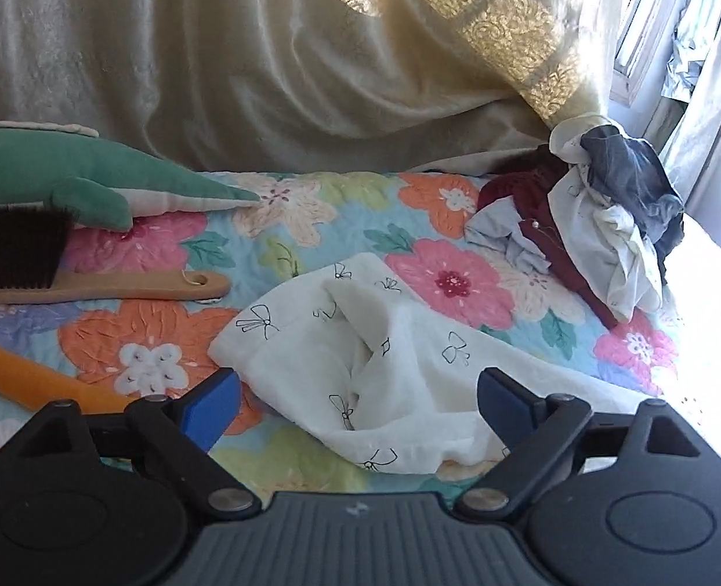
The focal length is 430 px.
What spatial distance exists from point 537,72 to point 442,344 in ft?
1.682

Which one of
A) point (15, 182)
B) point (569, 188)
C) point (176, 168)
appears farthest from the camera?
point (569, 188)

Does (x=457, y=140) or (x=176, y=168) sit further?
(x=457, y=140)

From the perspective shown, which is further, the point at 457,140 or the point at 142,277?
the point at 457,140

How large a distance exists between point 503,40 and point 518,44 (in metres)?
0.026

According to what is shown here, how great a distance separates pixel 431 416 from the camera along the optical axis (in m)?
0.309

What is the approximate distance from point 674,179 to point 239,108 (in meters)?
1.460

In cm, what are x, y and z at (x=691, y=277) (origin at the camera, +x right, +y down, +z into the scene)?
(69.6, -2.3, 71.4)

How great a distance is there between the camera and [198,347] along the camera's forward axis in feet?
1.063

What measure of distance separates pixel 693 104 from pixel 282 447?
5.416 feet

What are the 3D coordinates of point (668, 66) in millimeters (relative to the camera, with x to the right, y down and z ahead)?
(1169, -834, 1151)

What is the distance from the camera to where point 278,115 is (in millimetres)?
675

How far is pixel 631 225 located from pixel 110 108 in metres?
0.826

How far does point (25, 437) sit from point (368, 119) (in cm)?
71.4

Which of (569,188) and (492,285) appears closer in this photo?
(492,285)

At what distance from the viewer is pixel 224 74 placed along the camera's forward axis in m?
0.605

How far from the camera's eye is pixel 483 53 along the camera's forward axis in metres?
0.638

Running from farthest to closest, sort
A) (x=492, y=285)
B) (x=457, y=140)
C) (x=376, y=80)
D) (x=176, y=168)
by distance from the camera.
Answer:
1. (x=457, y=140)
2. (x=376, y=80)
3. (x=492, y=285)
4. (x=176, y=168)

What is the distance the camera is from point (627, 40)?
43.81 inches

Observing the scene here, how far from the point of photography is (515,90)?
0.701 meters

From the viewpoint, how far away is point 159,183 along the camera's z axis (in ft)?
1.199

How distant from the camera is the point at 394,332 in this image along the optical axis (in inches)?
12.79

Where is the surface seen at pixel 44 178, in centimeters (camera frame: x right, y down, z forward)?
(-25.8, -9.1, 27.6)
